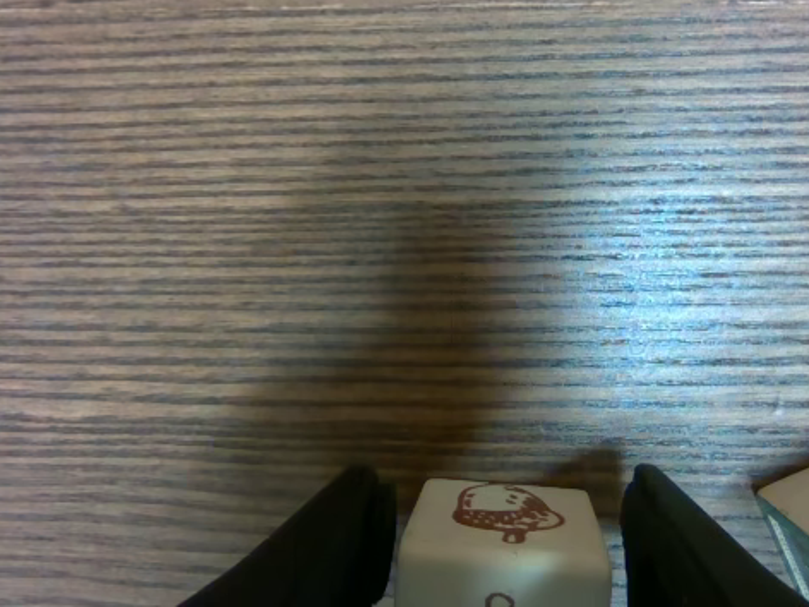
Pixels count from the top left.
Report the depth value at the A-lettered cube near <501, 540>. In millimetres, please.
about 80 mm
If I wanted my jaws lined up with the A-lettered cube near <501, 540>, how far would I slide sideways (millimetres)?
right 3 mm
